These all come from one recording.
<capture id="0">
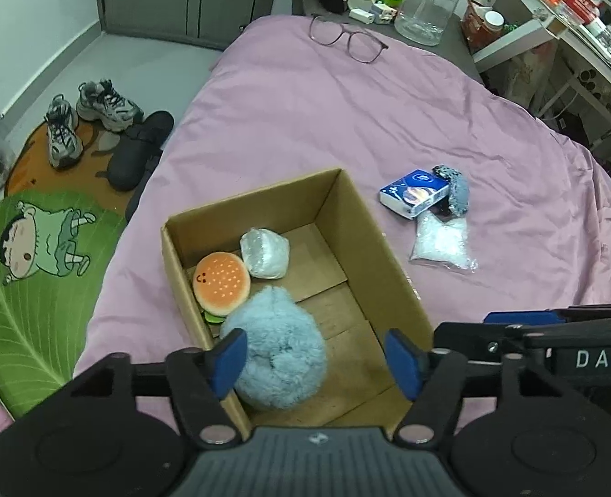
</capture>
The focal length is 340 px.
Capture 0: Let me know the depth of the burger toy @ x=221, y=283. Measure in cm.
27.5 cm from the camera.
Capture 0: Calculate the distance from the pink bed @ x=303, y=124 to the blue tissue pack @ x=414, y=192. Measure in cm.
Looks like 16.5 cm.
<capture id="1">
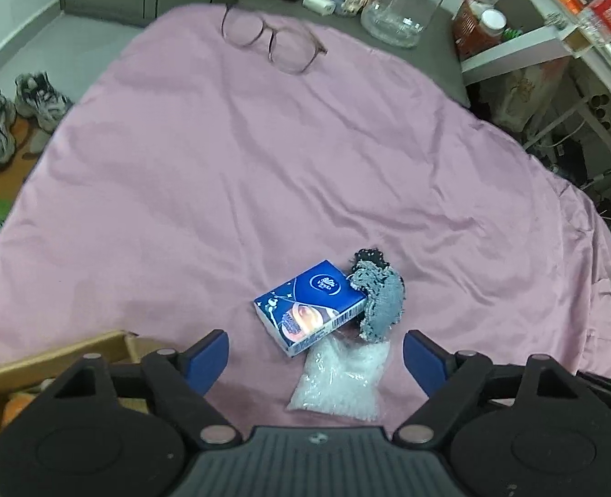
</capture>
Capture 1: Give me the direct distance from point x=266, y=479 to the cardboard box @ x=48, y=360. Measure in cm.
About 15.4 cm.
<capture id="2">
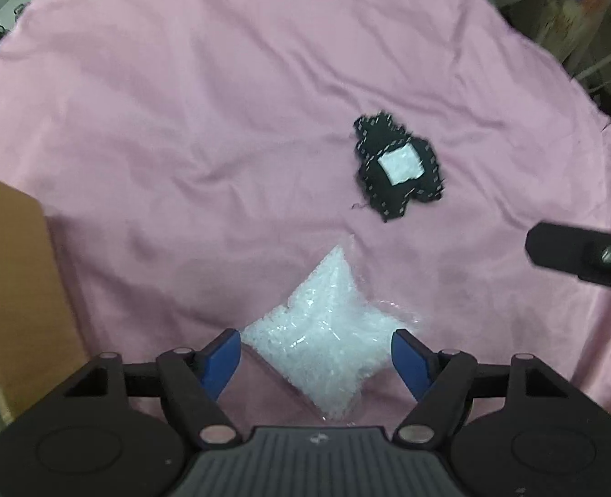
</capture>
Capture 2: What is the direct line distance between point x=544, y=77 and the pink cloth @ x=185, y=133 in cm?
39.1 cm
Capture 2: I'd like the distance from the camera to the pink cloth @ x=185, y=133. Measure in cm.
The pink cloth @ x=185, y=133 sits about 18.8 cm away.
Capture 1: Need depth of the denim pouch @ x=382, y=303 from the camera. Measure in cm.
Depth: 25.3 cm.
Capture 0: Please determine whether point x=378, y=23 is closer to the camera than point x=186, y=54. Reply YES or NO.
YES
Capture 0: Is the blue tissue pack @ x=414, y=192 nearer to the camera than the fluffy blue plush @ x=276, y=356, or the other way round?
The fluffy blue plush is in front.
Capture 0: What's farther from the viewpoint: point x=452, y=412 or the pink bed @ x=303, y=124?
Probably the pink bed @ x=303, y=124.
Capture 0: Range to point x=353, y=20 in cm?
That's 64.2 cm.
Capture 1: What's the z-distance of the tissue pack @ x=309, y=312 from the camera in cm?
Roughly 24.4 cm from the viewpoint.
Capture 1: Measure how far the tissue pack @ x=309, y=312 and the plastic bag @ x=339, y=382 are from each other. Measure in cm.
Somewhere around 6.1 cm.
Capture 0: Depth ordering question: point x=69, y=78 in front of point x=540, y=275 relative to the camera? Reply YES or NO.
NO
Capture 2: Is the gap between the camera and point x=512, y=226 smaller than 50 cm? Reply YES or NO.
YES
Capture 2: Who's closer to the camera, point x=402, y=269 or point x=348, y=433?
Point x=348, y=433 is the nearer one.
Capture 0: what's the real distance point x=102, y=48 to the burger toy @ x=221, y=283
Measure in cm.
Around 140.0 cm, point to point.
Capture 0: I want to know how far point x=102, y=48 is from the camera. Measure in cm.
The camera is 104.5 cm from point x=102, y=48.
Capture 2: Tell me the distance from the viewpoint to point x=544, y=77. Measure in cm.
I'd estimate 28.7 cm.
